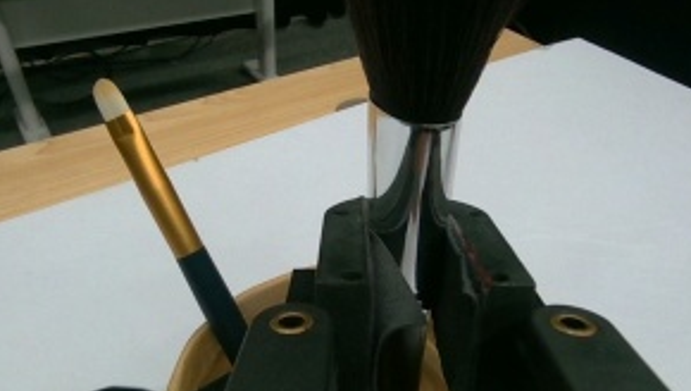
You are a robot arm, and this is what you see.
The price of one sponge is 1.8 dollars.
Q1. Find the distance between point 303,385 and the camera.
A1. 59 mm

Q2. please estimate depth for the big brush seen at 413,113
A2. 82 mm

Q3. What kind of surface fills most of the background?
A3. a white tabletop or sheet with a wooden edge

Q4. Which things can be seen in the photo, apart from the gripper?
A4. two brushes, a round container, a table

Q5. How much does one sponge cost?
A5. 1.8 dollars

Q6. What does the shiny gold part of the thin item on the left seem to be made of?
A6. metal

